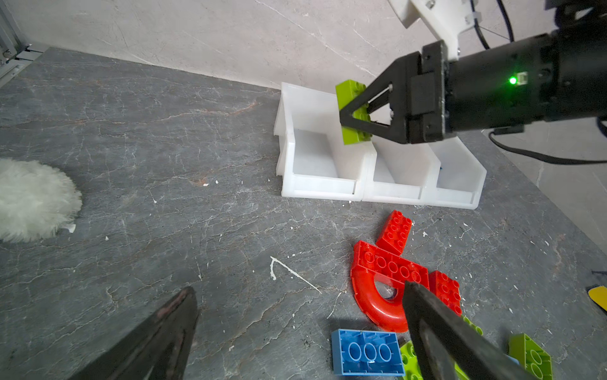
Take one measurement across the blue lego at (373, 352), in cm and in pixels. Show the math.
True size ≈ 6.9 cm
Edge pixels: (332, 352), (400, 352)
Size in pixels = 400 - 332 = 68 px
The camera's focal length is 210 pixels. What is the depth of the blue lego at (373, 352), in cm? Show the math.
Depth = focal length × true size / size in pixels = 210 × 6.9 / 68 = 21.3 cm
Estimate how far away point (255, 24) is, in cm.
42.4
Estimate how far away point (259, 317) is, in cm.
21.1
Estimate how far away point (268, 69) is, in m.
0.490
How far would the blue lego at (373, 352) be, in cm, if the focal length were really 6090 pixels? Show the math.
Depth = focal length × true size / size in pixels = 6090 × 6.9 / 68 = 618.0 cm
